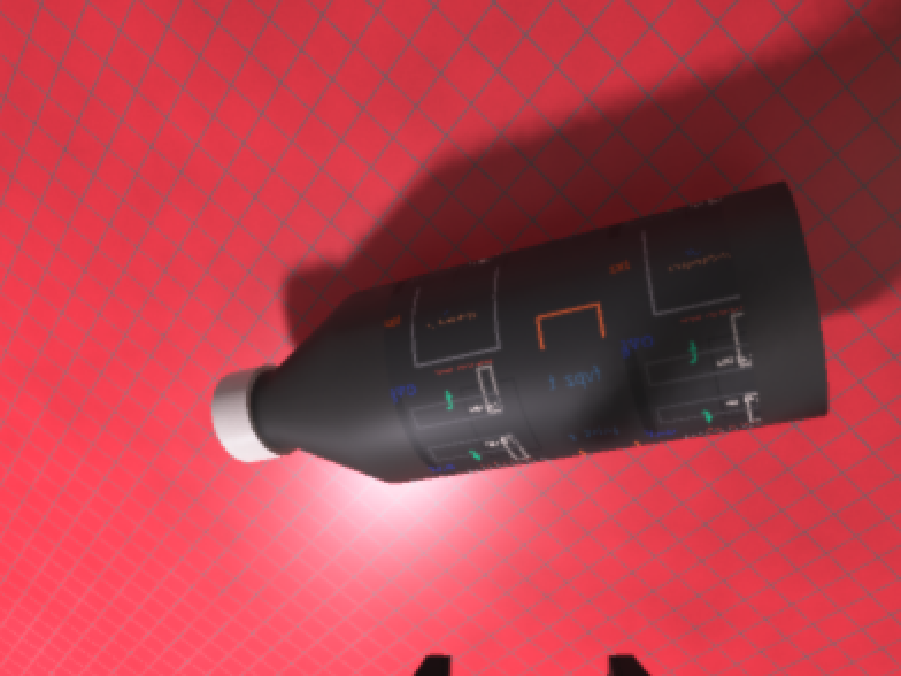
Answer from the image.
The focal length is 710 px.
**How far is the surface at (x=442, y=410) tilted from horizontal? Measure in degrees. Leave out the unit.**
4

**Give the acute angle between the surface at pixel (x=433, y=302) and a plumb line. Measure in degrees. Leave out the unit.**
29

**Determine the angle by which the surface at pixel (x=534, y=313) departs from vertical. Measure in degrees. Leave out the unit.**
49

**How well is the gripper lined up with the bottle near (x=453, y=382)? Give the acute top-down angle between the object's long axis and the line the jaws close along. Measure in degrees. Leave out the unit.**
19

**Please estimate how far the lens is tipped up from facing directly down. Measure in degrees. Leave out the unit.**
28

